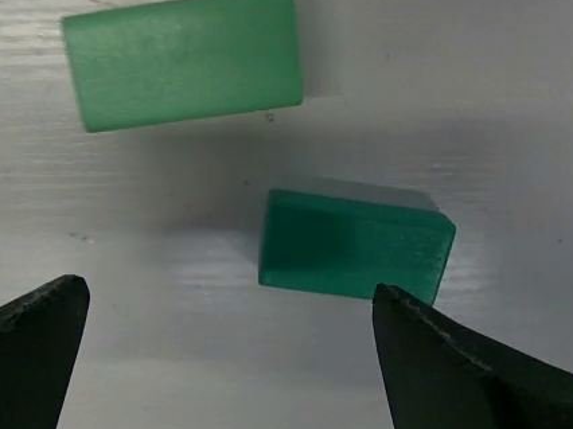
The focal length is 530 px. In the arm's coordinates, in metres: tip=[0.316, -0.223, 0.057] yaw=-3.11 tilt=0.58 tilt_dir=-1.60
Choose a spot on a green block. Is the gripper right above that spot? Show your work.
Green block: at (215, 54)
Where the gripper would land: (226, 249)
Gap right in the image ≈ -0.002 m
Gap up in the image ≈ 0.064 m
Image right, in the arm's axes = (cos(yaw), sin(yaw)) = (cos(-3.11), sin(-3.11)) = (-1.000, -0.032)
Image up, in the arm's axes = (-sin(yaw), cos(yaw)) = (0.032, -1.000)
Move = gap right × image right + gap up × image up = -0.002 × (-1.000, -0.032) + 0.064 × (0.032, -1.000) = (0.004, -0.064) m
Target = tip + move = (0.316, -0.223) + (0.004, -0.064) = (0.320, -0.287) m
Length of the move = √(0.004² + (-0.064)²) = 0.064 m
Lined up (within 0.02 m)? 0.064 ≥ 0.02, so no
